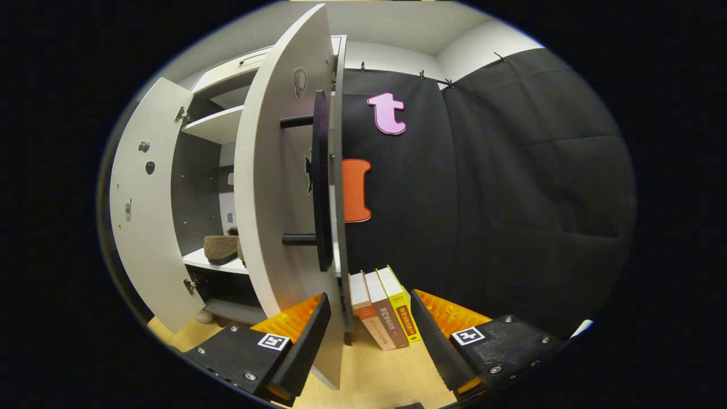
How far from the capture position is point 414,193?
0.721 metres

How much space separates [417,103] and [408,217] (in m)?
0.641

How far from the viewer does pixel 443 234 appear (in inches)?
29.50

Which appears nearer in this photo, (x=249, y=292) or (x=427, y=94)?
(x=249, y=292)

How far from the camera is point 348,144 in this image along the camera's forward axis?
678 millimetres

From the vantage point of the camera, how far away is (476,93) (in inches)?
23.49

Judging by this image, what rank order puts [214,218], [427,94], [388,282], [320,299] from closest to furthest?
1. [320,299]
2. [388,282]
3. [214,218]
4. [427,94]

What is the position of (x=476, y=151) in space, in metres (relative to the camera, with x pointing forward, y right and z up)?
(0.682, 0.520, 0.300)

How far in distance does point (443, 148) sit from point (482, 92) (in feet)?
1.423

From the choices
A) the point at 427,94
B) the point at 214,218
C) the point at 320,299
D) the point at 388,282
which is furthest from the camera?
the point at 427,94

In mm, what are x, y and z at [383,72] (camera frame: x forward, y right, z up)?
(689, 98, 811)

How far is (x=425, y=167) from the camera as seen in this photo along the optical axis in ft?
2.380

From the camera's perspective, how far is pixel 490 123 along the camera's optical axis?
0.580 m

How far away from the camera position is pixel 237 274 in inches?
23.01

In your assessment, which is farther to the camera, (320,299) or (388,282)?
(388,282)

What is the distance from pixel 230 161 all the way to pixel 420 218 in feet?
2.775

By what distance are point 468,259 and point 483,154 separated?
561mm

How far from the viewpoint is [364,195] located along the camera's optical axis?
0.698 m

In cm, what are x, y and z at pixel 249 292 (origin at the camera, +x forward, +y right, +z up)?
(47.3, -39.9, -32.8)

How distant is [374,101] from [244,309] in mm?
1011

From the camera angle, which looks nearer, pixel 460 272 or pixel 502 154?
pixel 502 154

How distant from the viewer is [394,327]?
1.107 feet

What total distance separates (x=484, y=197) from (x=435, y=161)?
0.291 meters
